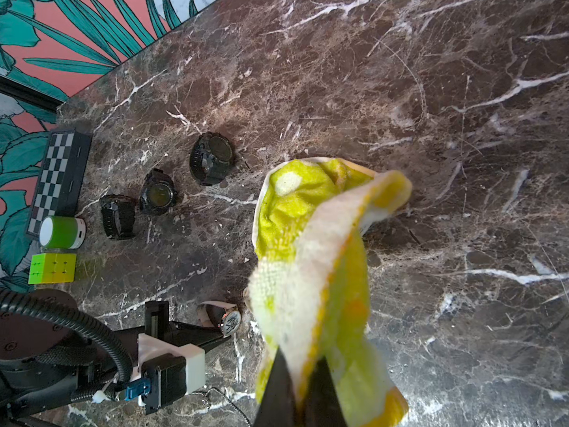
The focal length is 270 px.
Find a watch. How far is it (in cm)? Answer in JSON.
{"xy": [211, 158], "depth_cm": 37.7}
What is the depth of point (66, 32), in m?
0.569
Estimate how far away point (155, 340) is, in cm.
26.6
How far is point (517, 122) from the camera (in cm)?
25.6
